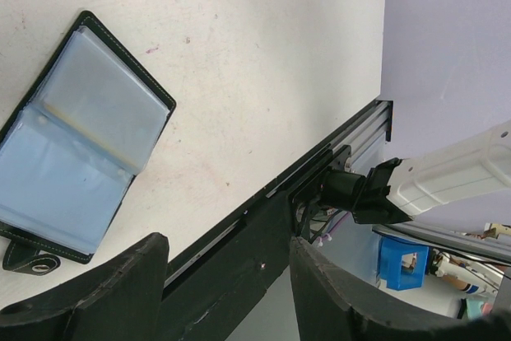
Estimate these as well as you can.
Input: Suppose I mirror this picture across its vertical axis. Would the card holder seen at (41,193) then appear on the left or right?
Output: right
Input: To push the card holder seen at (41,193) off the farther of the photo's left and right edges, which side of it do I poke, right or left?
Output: left
